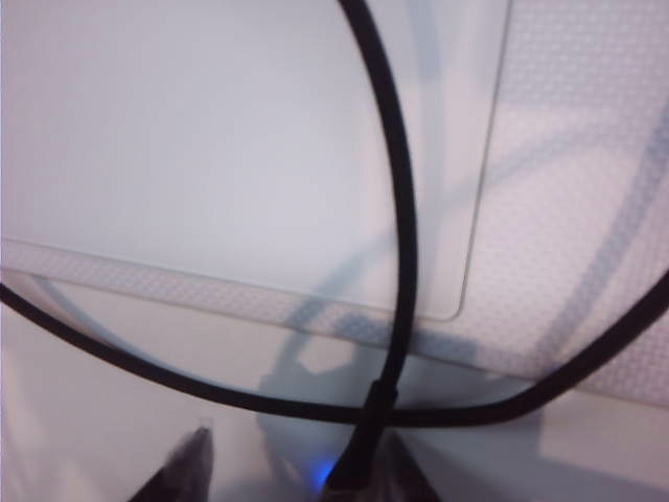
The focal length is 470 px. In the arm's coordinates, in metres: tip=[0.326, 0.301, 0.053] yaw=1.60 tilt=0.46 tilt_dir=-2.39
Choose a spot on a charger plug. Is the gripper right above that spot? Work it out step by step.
Charger plug: at (361, 455)
Going straight down, the gripper lands at: (317, 405)
Error right in the picture: about 0.013 m
Error up in the picture: about -0.004 m
Picture right, in the arm's axes = (cos(yaw), sin(yaw)) = (cos(1.60), sin(1.60)) = (-0.029, 1.000)
Picture up, in the arm's axes = (-sin(yaw), cos(yaw)) = (-1.000, -0.029)
Move = error right * picture right + error up * picture up = 0.013 * (-0.029, 1.000) + (-0.004) * (-1.000, -0.029) = (0.004, 0.013) m
Goal = tip + move = (0.326, 0.301) + (0.004, 0.013) = (0.330, 0.314) m
Distance to move = sqrt(0.004^2 + 0.013^2) = 0.014 m
Lined up (within 0.02 m)? 0.014 < 0.02, so yes
